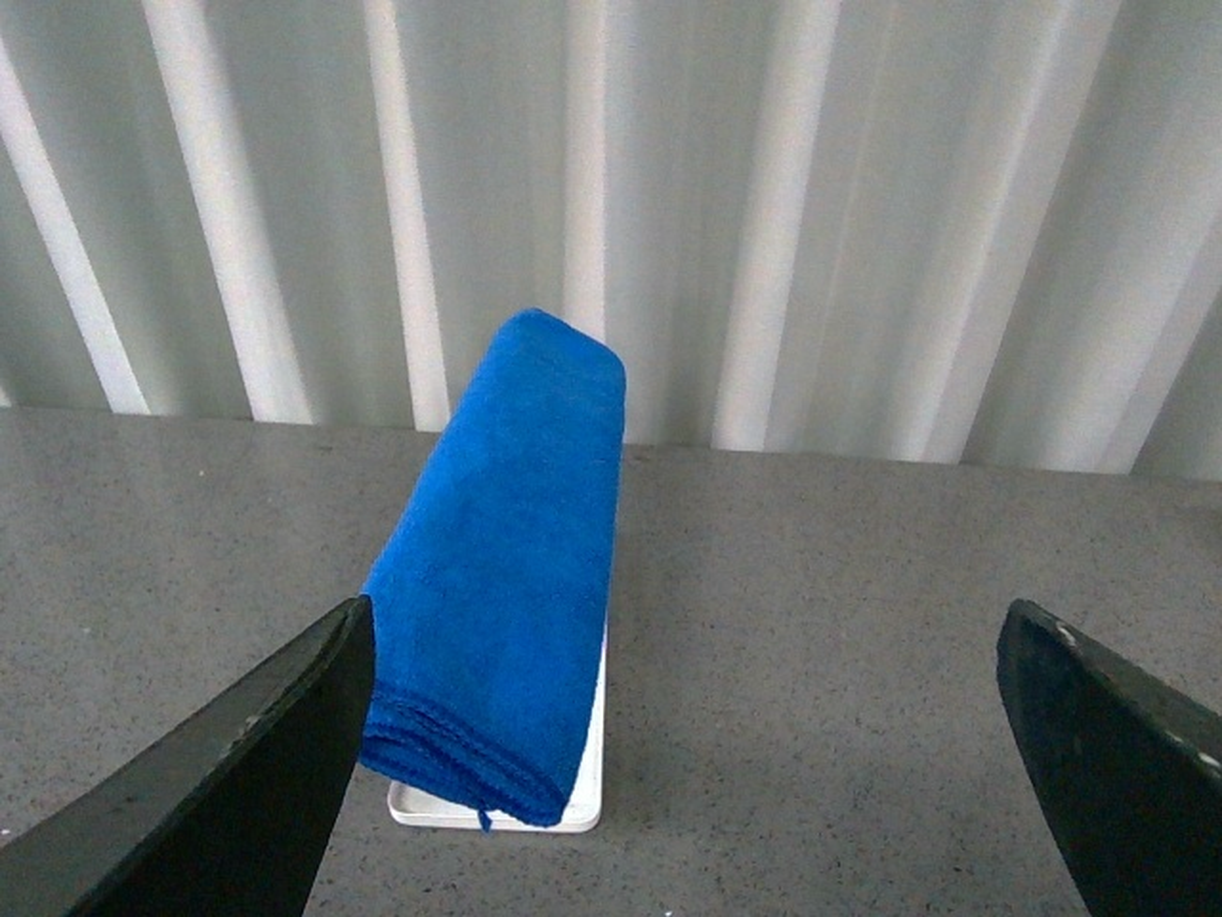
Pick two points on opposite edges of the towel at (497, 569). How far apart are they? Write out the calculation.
Real span ≈ 10.1 cm
Edge pixels: (374, 563), (609, 576)
Span in pixels = sqrt((609 - 374)^2 + (576 - 563)^2) = 235 px
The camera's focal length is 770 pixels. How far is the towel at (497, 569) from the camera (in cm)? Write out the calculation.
Depth = focal length * real span / span in pixels = 770 * 10.1 / 235 = 33.1 cm
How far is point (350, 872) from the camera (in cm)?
34.0
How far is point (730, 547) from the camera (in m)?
0.561
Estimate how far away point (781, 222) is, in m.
0.583
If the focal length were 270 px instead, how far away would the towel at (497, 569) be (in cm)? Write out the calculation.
Depth = focal length * real span / span in pixels = 270 * 10.1 / 235 = 11.6 cm
